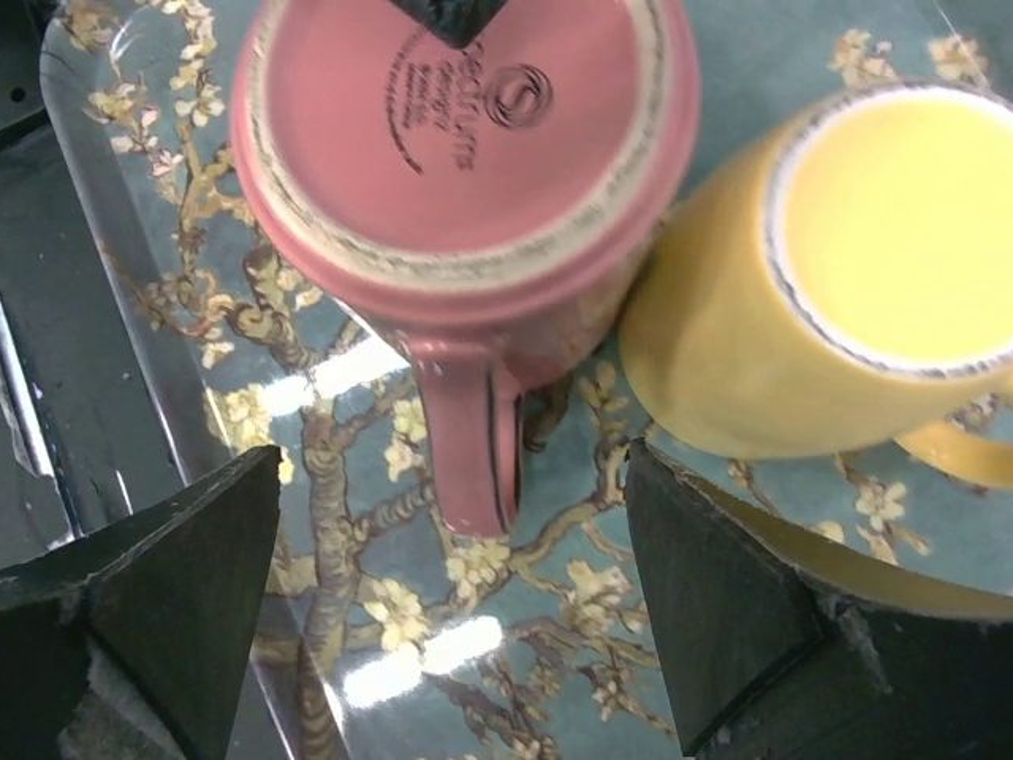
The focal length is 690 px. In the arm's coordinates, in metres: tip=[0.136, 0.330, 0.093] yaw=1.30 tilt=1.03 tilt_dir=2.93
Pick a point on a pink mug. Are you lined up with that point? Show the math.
Pink mug: at (459, 174)
Where the gripper would land if it went straight down: (455, 460)
Error right in the image ≈ 0.005 m
Error up in the image ≈ 0.048 m
Image right, in the arm's axes = (cos(yaw), sin(yaw)) = (cos(1.30), sin(1.30)) = (0.267, 0.964)
Image up, in the arm's axes = (-sin(yaw), cos(yaw)) = (-0.964, 0.267)
Move = error right × image right + error up × image up = 0.005 × (0.267, 0.964) + 0.048 × (-0.964, 0.267) = (-0.045, 0.018) m
Goal = tip + move = (0.136, 0.330) + (-0.045, 0.018) = (0.091, 0.348) m
Length of the move = √((-0.045)² + 0.018²) = 0.048 m
Lined up (within 0.02 m)? 0.048 ≥ 0.02, so no
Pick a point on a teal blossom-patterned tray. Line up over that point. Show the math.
Teal blossom-patterned tray: at (450, 648)
Where the gripper would land if it went straight down: (455, 460)
Error right in the image ≈ -0.010 m
Error up in the image ≈ -0.059 m
Image right, in the arm's axes = (cos(yaw), sin(yaw)) = (cos(1.30), sin(1.30)) = (0.267, 0.964)
Image up, in the arm's axes = (-sin(yaw), cos(yaw)) = (-0.964, 0.267)
Move = error right × image right + error up × image up = -0.010 × (0.267, 0.964) + (-0.059) × (-0.964, 0.267) = (0.054, -0.025) m
Goal = tip + move = (0.136, 0.330) + (0.054, -0.025) = (0.190, 0.305) m
Length of the move = √(0.054² + (-0.025)²) = 0.060 m
Lined up before moving (within 0.02 m)? 0.060 ≥ 0.02, so no
